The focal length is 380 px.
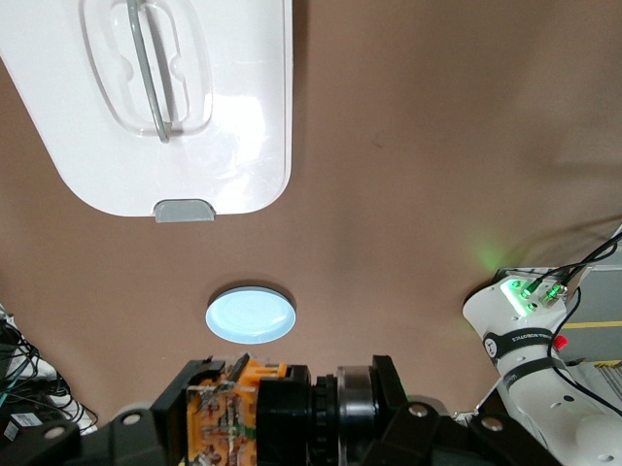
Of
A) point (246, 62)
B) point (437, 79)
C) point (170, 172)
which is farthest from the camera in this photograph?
point (437, 79)

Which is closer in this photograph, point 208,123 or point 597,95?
point 208,123

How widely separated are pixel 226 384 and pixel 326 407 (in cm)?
3.4

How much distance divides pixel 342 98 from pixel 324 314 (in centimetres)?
47.6

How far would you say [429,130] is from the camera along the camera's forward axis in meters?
0.547

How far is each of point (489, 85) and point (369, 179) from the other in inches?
8.22

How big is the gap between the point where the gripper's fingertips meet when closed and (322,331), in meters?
0.722

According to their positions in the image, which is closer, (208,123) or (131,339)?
(208,123)

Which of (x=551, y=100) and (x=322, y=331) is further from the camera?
(x=322, y=331)

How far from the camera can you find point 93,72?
31.9cm

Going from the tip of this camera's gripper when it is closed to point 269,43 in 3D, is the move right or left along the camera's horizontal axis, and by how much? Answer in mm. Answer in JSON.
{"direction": "left", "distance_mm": 25}

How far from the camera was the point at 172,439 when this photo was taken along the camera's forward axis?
117 mm

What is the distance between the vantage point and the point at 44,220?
0.593 meters

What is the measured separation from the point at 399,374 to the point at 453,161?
2.217 ft

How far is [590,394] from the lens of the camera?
23.98 inches

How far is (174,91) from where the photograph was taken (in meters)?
0.334

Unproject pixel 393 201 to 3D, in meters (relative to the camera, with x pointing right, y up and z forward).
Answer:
(0.134, 0.055, 0.629)

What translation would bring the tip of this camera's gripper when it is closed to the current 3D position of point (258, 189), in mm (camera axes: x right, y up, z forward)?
(-49, 108, 243)

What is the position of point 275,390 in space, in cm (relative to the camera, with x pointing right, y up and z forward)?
(-1.3, -5.2, 12.5)

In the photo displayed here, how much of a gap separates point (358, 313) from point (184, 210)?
0.520 m

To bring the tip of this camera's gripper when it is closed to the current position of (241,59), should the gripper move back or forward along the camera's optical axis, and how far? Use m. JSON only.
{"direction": "forward", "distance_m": 0.157}

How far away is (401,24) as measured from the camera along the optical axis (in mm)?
451

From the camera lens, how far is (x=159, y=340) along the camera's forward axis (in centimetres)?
83.6

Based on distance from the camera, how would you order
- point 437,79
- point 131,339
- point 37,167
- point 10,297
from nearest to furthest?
point 437,79 < point 37,167 < point 10,297 < point 131,339

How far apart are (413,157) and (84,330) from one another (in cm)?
74.5

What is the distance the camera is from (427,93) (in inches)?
20.09

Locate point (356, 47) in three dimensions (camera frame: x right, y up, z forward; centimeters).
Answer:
(5.3, 23.2, 46.3)
